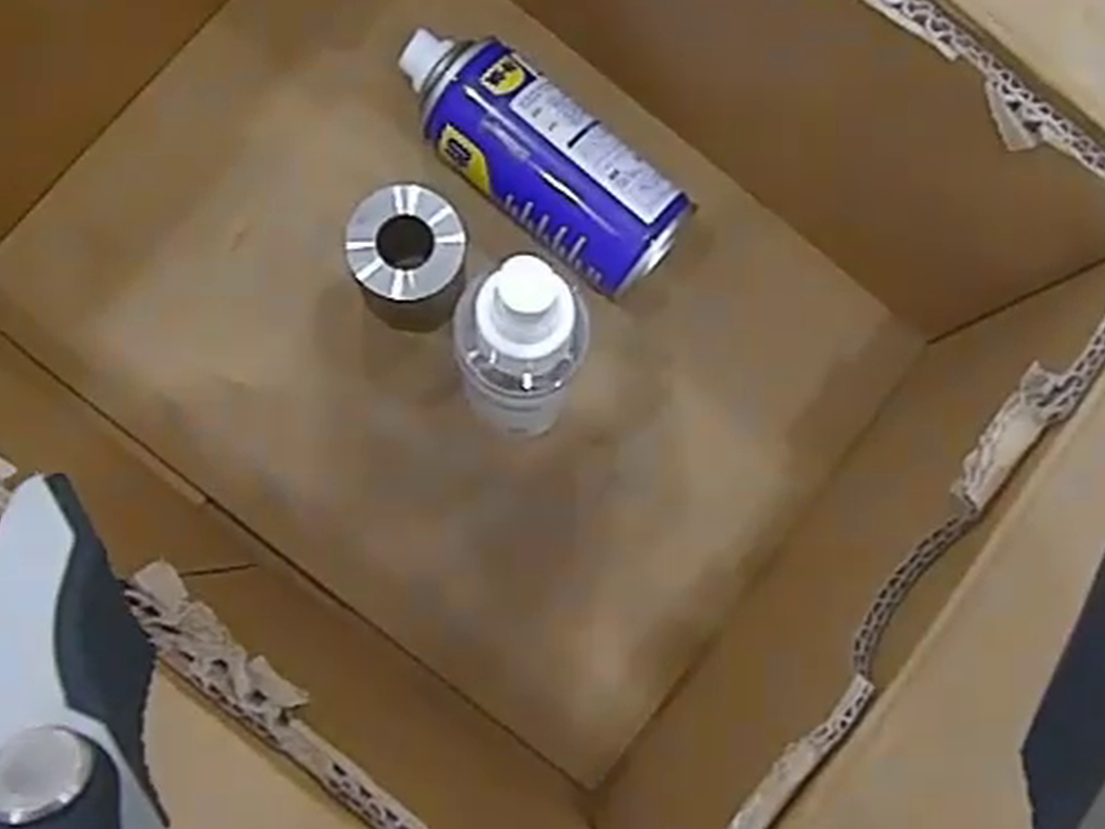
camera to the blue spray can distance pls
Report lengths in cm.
About 36.1cm
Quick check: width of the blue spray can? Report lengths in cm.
About 4.4cm
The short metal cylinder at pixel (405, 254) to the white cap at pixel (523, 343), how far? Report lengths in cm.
About 9.8cm
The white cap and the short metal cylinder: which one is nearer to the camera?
The white cap
